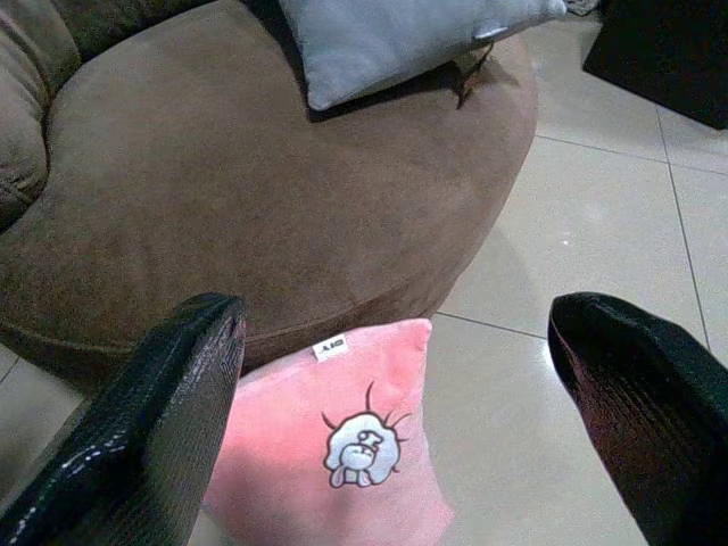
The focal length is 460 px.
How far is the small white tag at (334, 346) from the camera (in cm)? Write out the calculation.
Actual size ≈ 2.9 cm
Edge pixels: (315, 354), (345, 342)
Size in the image = √((345 − 315)² + (354 − 342)²) = 32 px
Distance = focal length × actual size / size in the image = 460 × 2.9 / 32 = 41.7 cm
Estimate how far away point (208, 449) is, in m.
0.083
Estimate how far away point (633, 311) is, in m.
0.079
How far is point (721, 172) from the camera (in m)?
1.093
